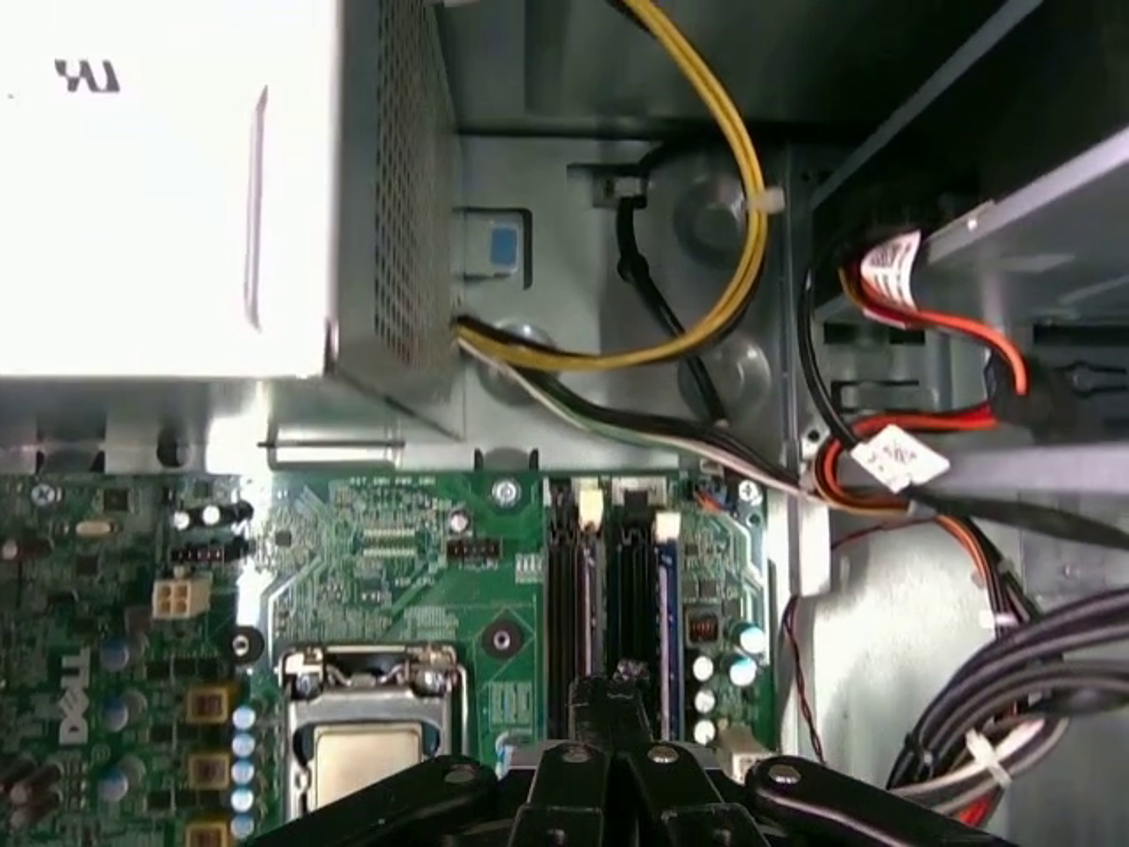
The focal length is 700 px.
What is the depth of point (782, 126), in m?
0.22
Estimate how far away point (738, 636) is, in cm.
20.2
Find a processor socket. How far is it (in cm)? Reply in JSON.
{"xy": [378, 710], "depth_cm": 19.6}
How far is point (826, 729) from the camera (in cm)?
22.3
